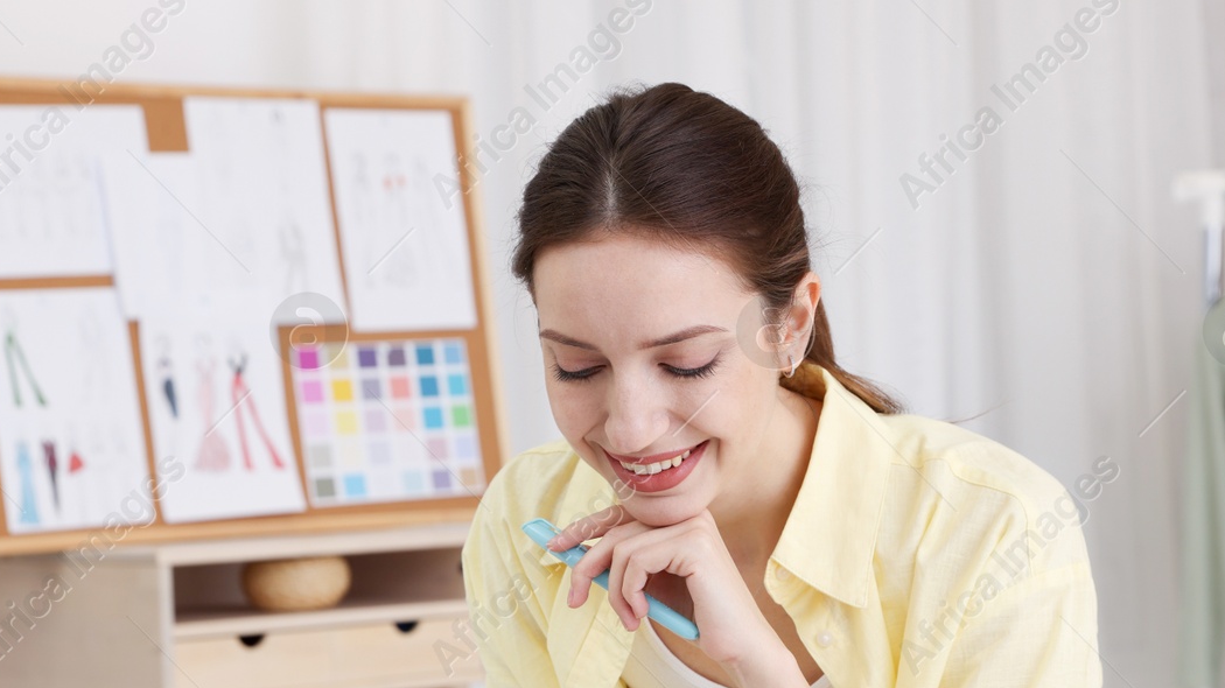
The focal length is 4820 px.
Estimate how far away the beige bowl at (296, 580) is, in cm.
593.9
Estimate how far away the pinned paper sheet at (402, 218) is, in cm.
617.3
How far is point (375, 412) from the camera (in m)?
6.128
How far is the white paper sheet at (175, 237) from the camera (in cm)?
601.7
